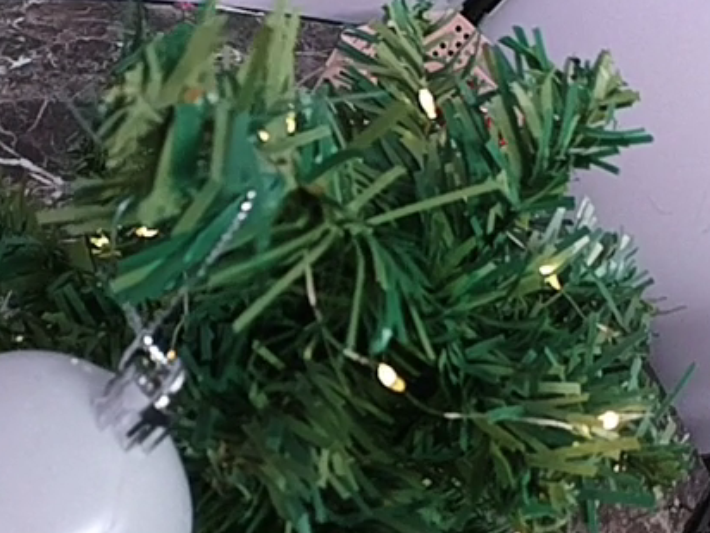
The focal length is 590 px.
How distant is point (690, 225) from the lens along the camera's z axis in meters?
0.676

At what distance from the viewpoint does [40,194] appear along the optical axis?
0.339 meters

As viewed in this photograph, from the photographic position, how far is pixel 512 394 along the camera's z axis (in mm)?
101

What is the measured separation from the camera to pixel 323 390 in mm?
87

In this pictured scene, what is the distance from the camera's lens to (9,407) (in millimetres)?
66

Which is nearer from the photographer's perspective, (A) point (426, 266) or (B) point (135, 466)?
(B) point (135, 466)

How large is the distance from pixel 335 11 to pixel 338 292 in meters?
0.705

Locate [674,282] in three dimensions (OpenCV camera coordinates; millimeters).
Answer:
(420, 14, 701)

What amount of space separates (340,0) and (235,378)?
0.709 m

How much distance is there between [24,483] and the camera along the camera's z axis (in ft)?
0.202

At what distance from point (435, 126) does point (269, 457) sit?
6.7 cm

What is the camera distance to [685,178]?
2.206 feet

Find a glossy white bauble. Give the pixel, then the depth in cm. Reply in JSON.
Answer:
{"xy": [38, 504], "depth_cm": 6.1}

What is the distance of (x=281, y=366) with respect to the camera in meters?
0.089

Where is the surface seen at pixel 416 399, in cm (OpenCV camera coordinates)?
(1.0, 2.2, 9.7)

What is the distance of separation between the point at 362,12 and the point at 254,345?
0.741 metres

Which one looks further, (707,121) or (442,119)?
(707,121)

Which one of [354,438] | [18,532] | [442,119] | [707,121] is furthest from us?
[707,121]
